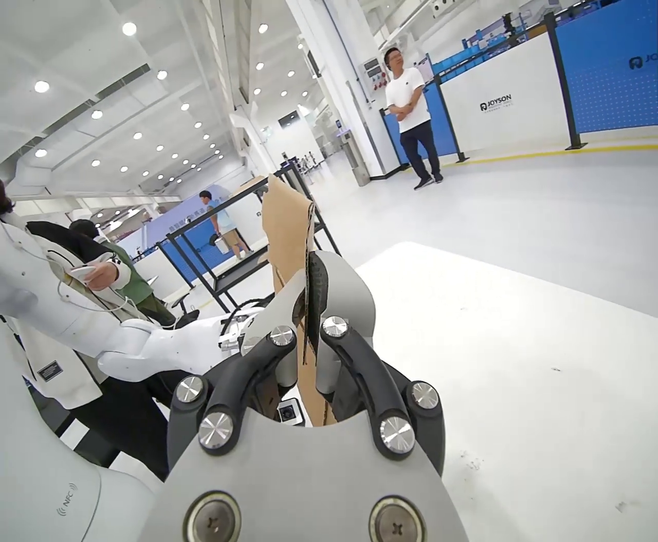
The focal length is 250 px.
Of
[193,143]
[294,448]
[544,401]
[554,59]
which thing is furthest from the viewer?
[193,143]

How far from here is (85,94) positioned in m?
3.121

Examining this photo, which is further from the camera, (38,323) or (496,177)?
(496,177)

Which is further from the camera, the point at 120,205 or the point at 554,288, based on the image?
the point at 120,205

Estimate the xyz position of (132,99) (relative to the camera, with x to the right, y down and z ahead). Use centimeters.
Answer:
(-286.1, -260.3, 375.7)

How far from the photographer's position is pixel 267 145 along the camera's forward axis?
209.96 inches

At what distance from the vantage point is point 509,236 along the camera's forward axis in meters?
1.591

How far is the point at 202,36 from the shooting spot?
345.1cm

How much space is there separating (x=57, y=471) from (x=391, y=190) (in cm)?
408.6

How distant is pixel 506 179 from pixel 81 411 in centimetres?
322.5

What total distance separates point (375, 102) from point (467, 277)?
405.4 cm

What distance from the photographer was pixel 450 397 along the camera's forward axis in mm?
343

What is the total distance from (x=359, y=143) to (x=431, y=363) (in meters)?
4.421

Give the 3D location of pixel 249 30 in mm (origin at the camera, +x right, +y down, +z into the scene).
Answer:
(-962, -3489, 3492)

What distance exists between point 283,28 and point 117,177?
4.290m

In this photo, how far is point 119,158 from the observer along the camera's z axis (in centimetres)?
467.5

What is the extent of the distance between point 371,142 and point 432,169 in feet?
4.209

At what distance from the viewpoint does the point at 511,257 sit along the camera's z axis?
1.432 metres

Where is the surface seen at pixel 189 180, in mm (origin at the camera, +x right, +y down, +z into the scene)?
(-2752, -1830, 5403)

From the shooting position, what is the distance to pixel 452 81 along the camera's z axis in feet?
9.375

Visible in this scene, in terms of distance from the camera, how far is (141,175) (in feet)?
17.183

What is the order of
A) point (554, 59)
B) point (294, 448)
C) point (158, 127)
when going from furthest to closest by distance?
point (158, 127) → point (554, 59) → point (294, 448)

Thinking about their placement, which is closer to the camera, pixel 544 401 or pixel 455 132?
pixel 544 401
